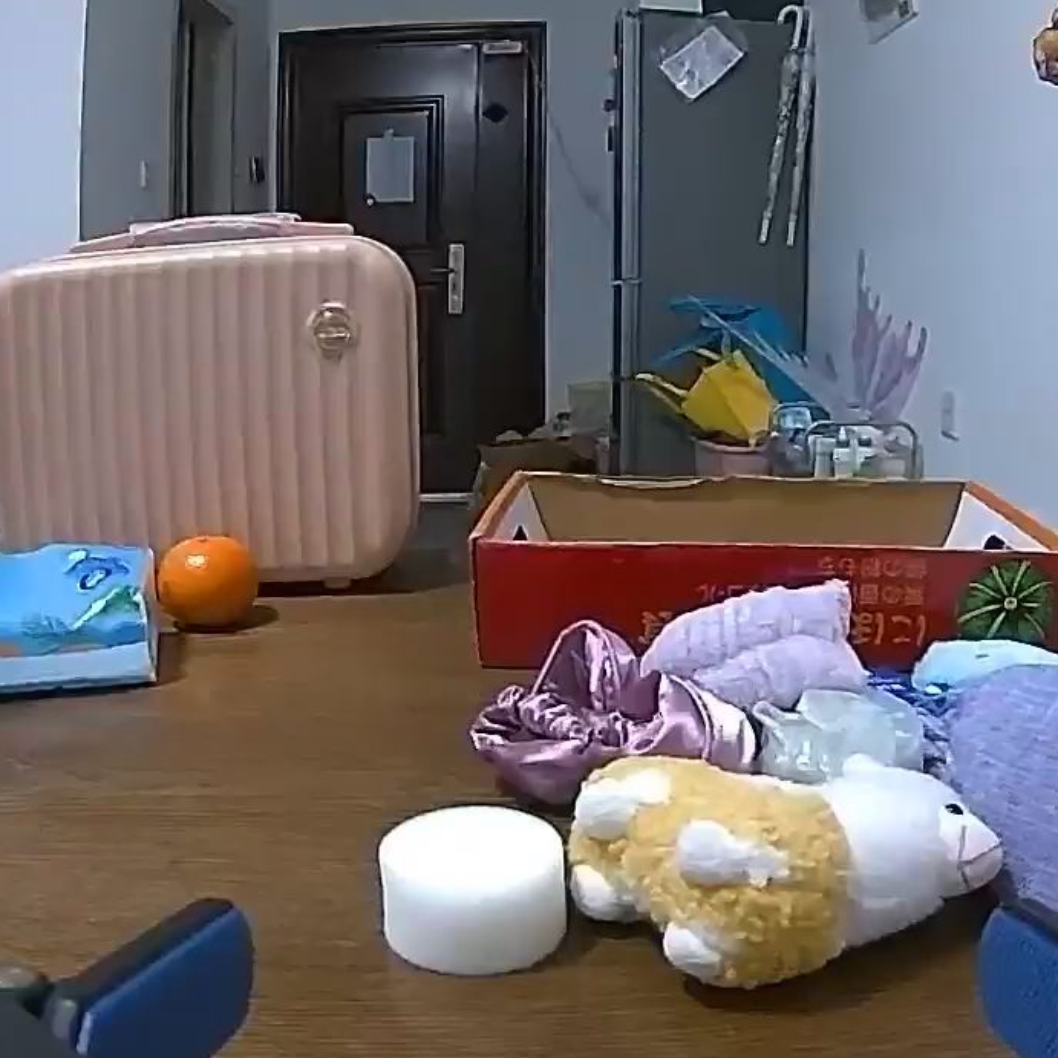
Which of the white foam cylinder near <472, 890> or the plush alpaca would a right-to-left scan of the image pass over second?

the white foam cylinder

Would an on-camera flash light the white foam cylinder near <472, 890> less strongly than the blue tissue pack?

no

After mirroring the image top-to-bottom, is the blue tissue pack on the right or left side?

left

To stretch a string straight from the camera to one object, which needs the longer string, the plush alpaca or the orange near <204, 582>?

the orange

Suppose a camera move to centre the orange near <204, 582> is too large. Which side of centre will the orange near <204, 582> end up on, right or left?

right

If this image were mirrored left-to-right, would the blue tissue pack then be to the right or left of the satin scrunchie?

right

